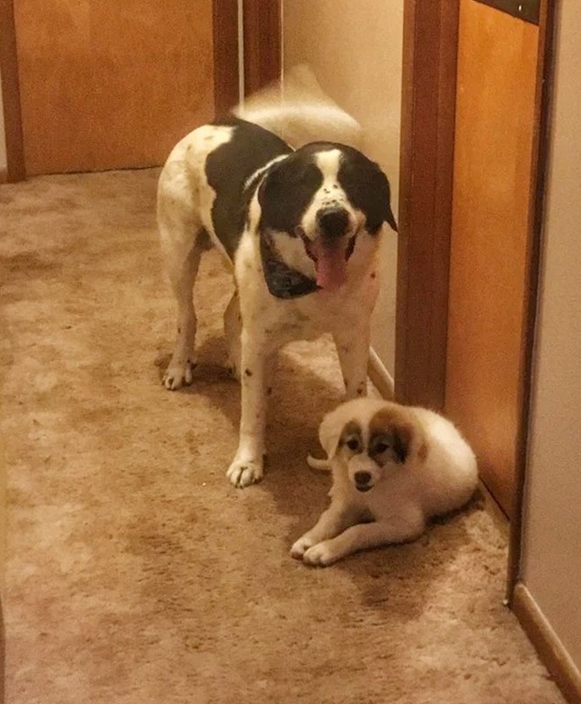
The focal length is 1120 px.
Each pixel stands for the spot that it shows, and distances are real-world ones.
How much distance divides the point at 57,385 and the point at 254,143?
88cm

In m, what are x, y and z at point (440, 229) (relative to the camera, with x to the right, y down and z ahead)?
(0.35, -0.29, 2.61)

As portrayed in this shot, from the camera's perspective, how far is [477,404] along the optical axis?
2546mm

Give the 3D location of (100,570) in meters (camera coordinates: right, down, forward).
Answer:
(-0.38, 0.44, 2.28)

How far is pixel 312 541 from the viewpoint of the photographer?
2.31m

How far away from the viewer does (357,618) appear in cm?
211

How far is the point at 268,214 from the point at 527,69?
62 cm

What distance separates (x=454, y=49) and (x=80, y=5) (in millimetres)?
2761

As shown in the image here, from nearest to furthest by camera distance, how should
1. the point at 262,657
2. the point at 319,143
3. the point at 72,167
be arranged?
the point at 262,657 → the point at 319,143 → the point at 72,167

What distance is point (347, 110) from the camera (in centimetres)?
325

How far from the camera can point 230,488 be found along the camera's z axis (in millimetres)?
2584

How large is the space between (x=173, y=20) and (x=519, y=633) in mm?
3559

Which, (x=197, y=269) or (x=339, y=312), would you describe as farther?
(x=197, y=269)

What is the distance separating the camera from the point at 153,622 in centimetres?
211

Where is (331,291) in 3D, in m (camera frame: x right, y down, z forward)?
(0.09, -0.13, 2.43)

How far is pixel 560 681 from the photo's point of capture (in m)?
1.89

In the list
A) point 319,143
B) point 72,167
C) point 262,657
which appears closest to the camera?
point 262,657

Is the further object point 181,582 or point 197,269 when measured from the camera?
point 197,269

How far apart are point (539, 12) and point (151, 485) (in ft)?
4.43

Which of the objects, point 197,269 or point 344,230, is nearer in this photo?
point 344,230

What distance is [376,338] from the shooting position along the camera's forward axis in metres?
3.10

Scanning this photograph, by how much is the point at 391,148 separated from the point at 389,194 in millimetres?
328

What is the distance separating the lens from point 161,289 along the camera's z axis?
12.4ft
